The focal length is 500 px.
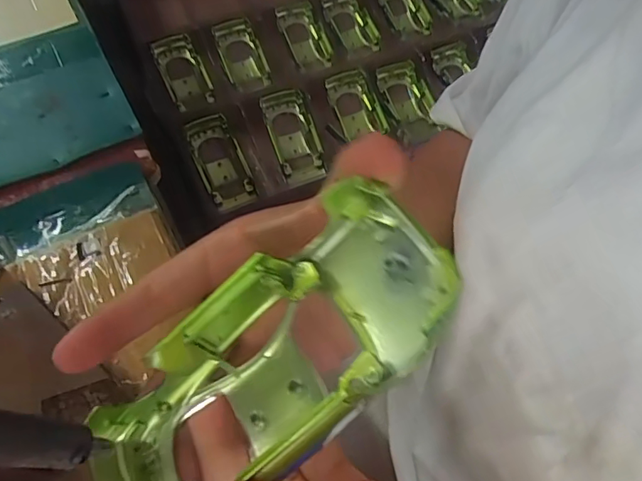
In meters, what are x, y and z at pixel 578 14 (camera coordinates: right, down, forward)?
(0.114, -0.100, 0.223)

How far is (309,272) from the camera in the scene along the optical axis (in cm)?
16.0

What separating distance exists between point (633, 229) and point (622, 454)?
76 mm

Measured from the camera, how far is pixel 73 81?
1.084ft

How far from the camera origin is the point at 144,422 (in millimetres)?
177

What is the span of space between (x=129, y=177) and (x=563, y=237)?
0.23 meters

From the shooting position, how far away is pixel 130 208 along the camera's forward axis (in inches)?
11.12

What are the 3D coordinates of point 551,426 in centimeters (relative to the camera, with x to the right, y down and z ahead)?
(8.8, 7.1, 18.4)

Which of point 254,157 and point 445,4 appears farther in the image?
point 445,4

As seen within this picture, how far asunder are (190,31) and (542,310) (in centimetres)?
61.4

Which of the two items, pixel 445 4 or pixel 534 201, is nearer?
pixel 534 201

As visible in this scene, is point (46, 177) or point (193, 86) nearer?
point (46, 177)

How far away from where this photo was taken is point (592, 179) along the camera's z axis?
185 mm

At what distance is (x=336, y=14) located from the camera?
2.324 ft

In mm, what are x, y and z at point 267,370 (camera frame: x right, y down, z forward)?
(-18, 45, 173)

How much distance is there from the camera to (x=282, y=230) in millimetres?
187

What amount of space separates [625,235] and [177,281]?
0.16 m

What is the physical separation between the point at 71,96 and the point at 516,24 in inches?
10.66

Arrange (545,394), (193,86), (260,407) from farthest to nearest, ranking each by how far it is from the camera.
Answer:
(193,86) → (545,394) → (260,407)

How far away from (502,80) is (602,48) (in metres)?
0.09

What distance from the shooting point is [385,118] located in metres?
0.60

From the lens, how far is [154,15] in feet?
2.70

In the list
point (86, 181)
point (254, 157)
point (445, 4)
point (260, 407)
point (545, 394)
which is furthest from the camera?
point (445, 4)
